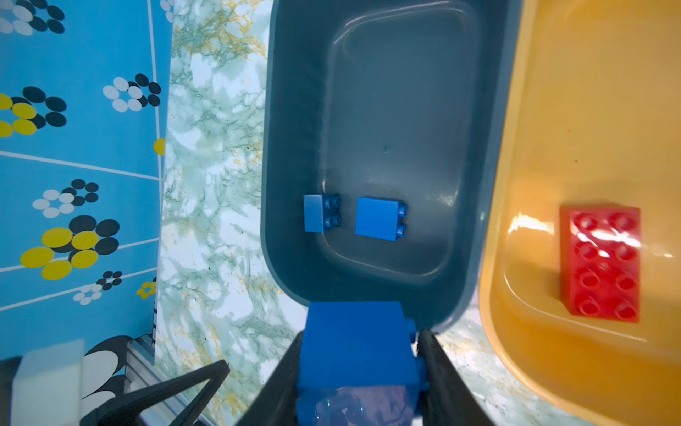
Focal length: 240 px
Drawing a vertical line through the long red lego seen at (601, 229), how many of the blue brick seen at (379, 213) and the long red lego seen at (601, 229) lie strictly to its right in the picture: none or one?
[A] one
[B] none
[B] none
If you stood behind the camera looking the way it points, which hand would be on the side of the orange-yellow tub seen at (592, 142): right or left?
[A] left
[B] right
[B] right
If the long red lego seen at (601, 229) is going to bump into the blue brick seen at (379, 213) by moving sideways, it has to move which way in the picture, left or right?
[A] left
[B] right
[A] left
